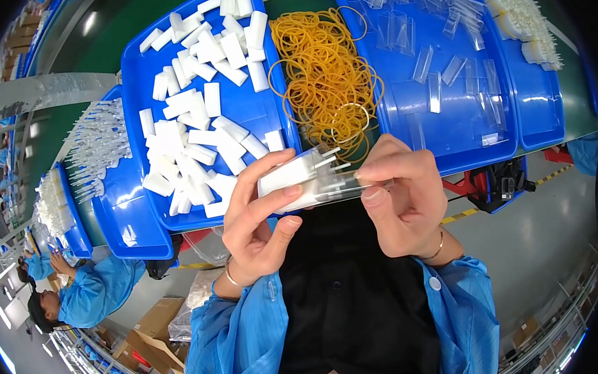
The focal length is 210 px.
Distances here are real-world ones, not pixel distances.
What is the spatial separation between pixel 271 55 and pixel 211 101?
9.4 centimetres

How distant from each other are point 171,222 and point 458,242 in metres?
0.473

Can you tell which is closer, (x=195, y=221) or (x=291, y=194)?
(x=291, y=194)

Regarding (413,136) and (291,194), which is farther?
(413,136)

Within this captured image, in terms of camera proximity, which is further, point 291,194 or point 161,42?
point 161,42

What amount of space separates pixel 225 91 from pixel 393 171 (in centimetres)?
22.5

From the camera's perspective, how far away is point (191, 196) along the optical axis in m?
0.274

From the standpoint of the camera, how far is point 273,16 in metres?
0.195

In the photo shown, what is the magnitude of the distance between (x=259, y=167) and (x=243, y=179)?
17 mm

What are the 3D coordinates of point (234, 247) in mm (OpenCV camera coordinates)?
(-57, 53, 176)

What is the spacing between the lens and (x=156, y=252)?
31.6 centimetres

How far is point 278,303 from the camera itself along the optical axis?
0.608 ft

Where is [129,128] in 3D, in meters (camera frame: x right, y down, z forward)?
(-0.261, -0.096, 0.246)

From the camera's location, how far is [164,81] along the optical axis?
22.1 centimetres

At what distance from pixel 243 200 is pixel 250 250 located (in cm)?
4.9

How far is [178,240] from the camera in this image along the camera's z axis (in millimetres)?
667

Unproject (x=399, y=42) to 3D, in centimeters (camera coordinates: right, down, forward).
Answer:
(12.9, -18.3, 20.2)

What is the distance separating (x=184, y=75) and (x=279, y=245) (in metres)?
0.245

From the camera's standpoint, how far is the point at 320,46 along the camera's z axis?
19.4 centimetres

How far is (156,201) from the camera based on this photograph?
281mm

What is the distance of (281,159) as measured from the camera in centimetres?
16.9
